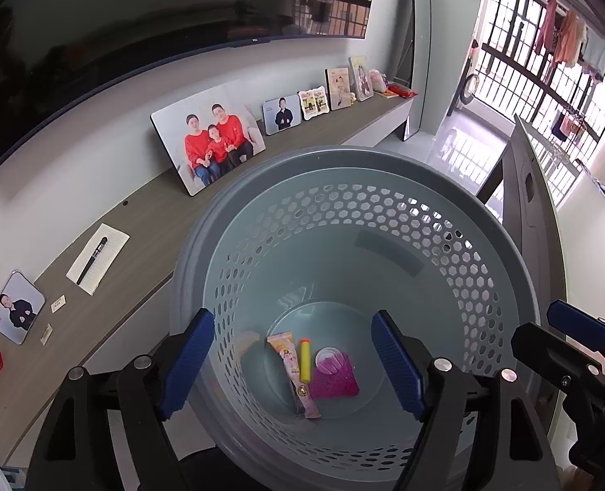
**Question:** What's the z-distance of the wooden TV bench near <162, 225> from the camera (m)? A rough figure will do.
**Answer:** Roughly 0.54 m

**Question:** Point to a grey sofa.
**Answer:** I don't see a grey sofa.

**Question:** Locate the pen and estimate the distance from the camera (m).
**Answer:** <89, 265>, 0.45 m

